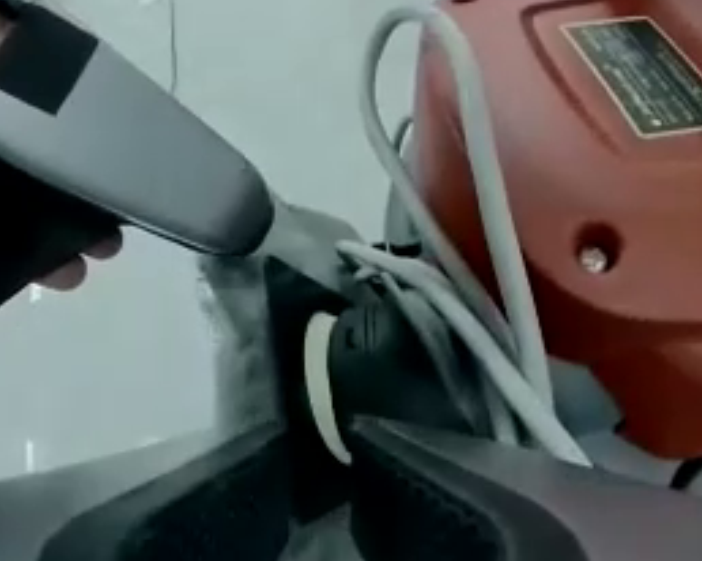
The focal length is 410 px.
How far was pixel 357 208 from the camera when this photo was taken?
0.619 metres

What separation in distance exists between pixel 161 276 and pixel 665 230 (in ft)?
2.250

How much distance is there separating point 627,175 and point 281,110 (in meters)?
0.762

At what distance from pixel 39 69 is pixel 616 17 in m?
0.194

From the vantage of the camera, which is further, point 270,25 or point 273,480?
point 270,25

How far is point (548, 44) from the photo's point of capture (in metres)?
0.114

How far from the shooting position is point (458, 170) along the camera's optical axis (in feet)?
0.348

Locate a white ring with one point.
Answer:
(311, 358)

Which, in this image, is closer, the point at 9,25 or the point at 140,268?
the point at 9,25

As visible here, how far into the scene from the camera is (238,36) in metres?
0.944

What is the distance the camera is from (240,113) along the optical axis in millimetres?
794

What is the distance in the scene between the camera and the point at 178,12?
3.727ft

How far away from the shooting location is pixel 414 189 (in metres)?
0.126

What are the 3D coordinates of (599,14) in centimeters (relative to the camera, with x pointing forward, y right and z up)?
(12.3, 9.8, 9.7)

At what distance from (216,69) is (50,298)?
0.659 meters

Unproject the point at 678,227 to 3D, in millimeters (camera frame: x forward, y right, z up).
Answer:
(102, 96, 12)

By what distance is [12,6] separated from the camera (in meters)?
0.069

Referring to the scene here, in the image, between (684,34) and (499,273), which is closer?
(499,273)
